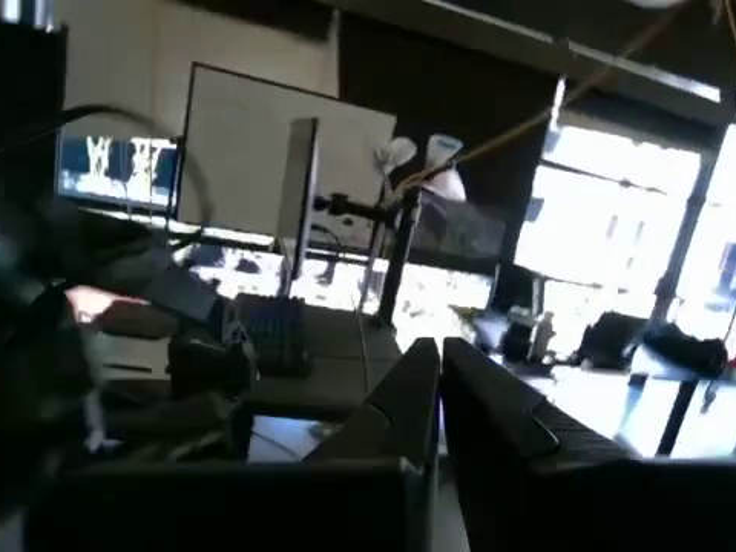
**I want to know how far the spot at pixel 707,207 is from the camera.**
363.1 cm

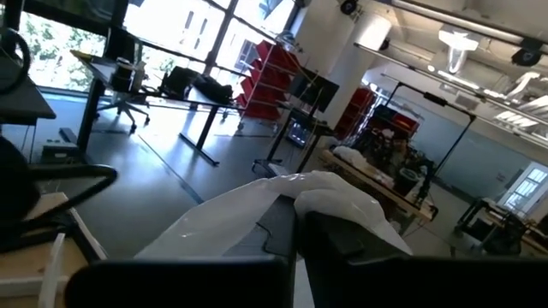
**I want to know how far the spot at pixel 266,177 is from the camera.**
363.8 cm

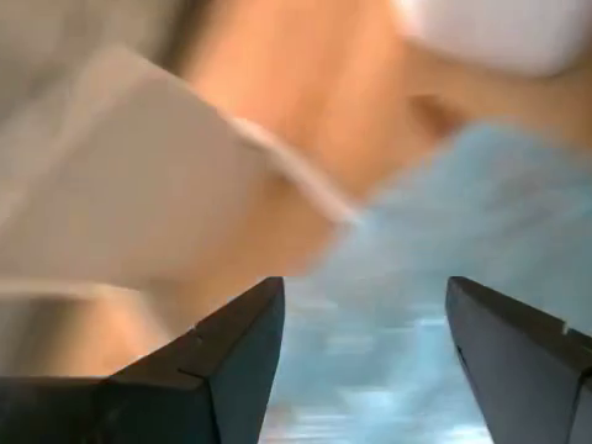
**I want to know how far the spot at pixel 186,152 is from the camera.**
27.5 cm

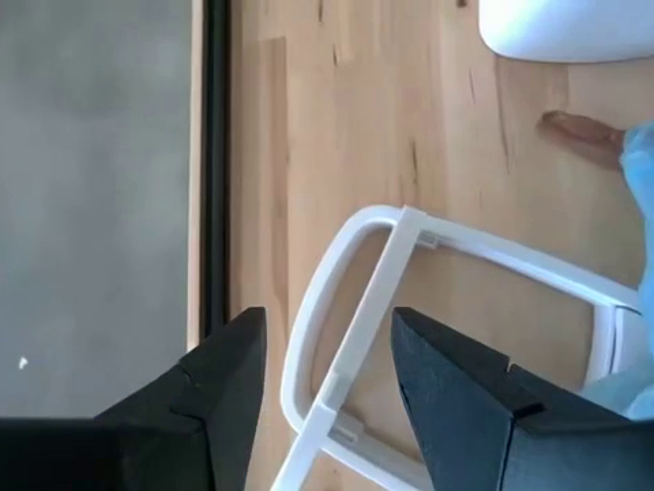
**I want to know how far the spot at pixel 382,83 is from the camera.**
37.0 cm

